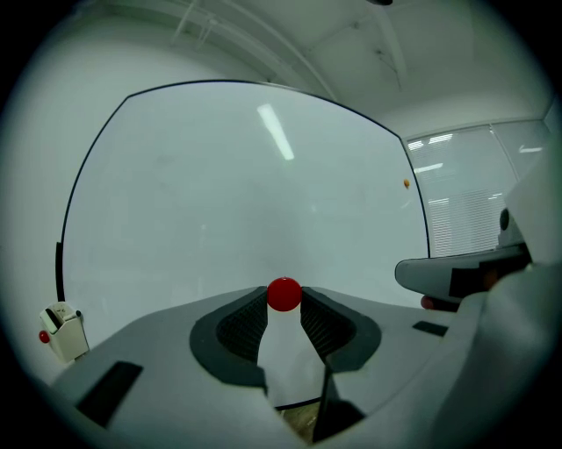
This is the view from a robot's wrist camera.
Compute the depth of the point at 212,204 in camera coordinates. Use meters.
Looks like 0.206 meters.
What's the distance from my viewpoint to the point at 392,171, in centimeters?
I'd say 34.2 centimeters.
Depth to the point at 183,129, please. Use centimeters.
It's roughly 21.8 centimeters from the lens.
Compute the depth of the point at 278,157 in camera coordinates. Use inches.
Its depth is about 9.9 inches.
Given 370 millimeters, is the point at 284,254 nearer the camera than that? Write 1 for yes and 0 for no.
1
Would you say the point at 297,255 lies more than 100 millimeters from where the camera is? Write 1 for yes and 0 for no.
1
